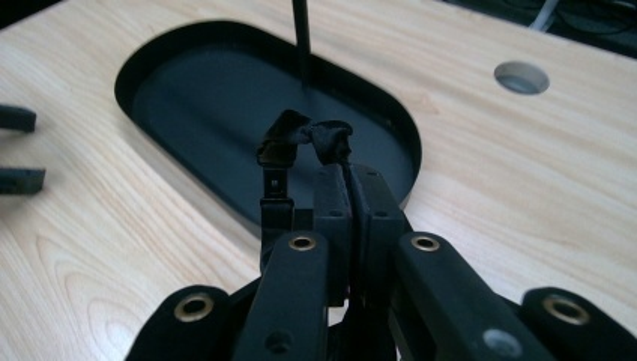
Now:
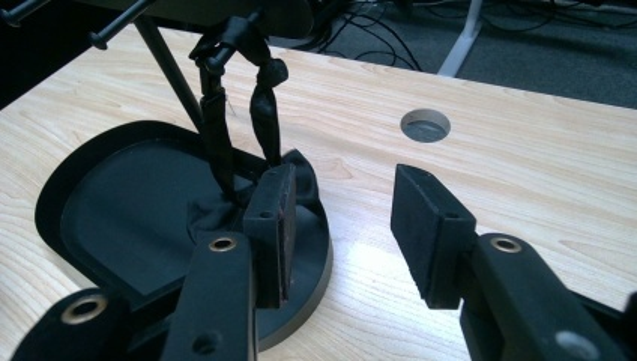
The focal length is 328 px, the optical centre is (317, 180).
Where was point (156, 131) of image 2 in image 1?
[235, 36]
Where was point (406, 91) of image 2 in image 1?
[503, 42]
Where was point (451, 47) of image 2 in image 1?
hidden
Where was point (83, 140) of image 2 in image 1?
[157, 34]
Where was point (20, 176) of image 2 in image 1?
[94, 57]
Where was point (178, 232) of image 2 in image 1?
[251, 132]
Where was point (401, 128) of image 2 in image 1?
[495, 76]
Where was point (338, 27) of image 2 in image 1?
out of view
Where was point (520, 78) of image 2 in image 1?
hidden
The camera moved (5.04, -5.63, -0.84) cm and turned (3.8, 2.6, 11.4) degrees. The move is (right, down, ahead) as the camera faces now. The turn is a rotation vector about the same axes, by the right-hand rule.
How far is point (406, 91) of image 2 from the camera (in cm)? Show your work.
In image 1: (503, 42)
Lens distortion: small
Corrected for the turn = (503, 42) rotated by (-3.8, -2.6, -11.4) degrees = (452, 39)
Shift in y = 39 - 91 = -52 px
Pixels from centre = 39 - 180 = -141 px
Depth = (focal length * move down - pixels from centre * move ahead) / shift = (328 * (-5.63) - (-141) * (-0.84)) / (-52) = (-1846.64 - 118.44) / (-52) = -1965.08 / (-52) = 37.8 cm
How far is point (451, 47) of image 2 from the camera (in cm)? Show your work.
In image 1: hidden, so can't triangulate
Depth by eye ~ 147.1 cm
